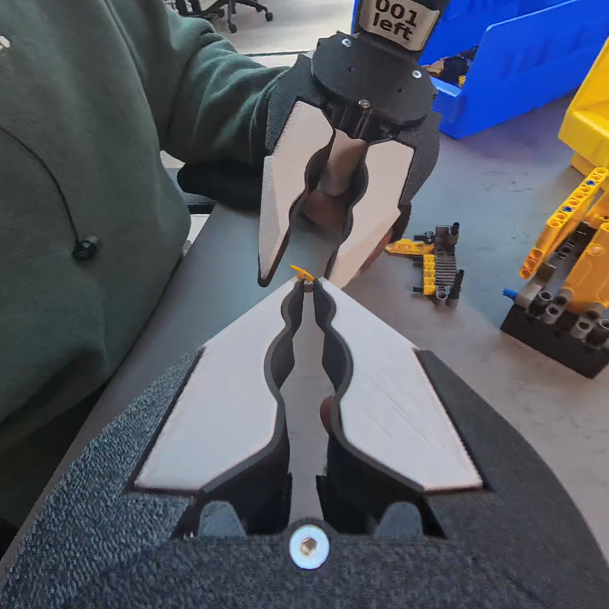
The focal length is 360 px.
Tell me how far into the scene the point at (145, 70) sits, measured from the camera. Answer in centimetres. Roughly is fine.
Around 33 centimetres
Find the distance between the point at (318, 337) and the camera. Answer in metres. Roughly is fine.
Around 0.25 metres
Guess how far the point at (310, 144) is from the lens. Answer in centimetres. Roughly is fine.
Around 19 centimetres
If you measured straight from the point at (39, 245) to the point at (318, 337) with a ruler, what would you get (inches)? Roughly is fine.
Around 7 inches
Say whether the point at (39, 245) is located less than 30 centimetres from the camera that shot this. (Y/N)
Y
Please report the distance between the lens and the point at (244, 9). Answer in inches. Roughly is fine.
Around 141 inches
